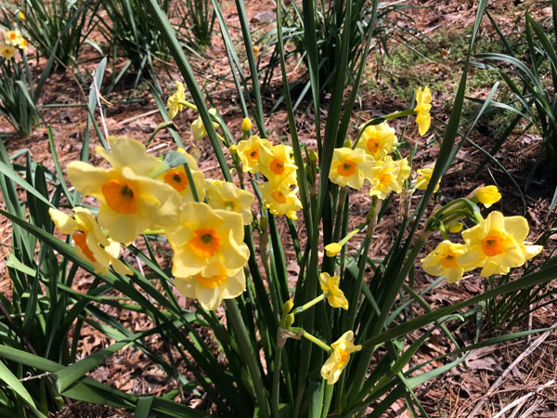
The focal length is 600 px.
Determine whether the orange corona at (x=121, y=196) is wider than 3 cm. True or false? false
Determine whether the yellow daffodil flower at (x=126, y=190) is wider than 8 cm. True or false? false
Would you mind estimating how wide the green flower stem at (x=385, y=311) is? From the image, the width of the green flower stem at (x=385, y=311) is estimated at 0.7 cm.
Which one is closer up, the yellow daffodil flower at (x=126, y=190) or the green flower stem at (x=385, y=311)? In the depth comparison of the yellow daffodil flower at (x=126, y=190) and the green flower stem at (x=385, y=311), the closer one is the yellow daffodil flower.
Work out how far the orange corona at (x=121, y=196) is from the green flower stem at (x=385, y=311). The distance from the orange corona at (x=121, y=196) to the green flower stem at (x=385, y=311) is 20.7 cm.
